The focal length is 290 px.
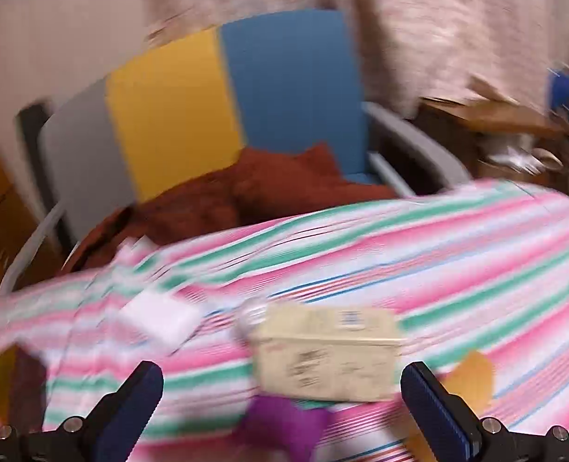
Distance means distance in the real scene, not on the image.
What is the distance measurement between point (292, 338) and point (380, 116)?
0.73 meters

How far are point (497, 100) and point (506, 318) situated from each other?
0.97 metres

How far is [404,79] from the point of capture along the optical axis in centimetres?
70.1

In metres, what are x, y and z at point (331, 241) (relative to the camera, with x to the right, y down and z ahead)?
(0.053, 0.011, 0.324)

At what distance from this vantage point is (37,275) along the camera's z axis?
98.7 centimetres

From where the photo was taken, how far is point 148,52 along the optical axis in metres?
0.69

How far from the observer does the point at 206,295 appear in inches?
11.46

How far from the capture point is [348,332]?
0.562ft

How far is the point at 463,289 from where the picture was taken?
24.4 centimetres

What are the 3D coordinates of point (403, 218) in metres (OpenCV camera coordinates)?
(0.144, -0.019, 0.330)

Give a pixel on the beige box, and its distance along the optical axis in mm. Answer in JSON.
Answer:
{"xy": [329, 353], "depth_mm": 168}

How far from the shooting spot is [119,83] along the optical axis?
715mm

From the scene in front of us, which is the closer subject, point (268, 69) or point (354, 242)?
point (354, 242)

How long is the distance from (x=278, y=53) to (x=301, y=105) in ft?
0.57

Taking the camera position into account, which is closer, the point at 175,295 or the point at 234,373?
the point at 234,373

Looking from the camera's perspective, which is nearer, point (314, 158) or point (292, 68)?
point (314, 158)

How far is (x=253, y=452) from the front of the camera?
6.46 inches

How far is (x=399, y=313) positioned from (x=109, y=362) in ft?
0.96
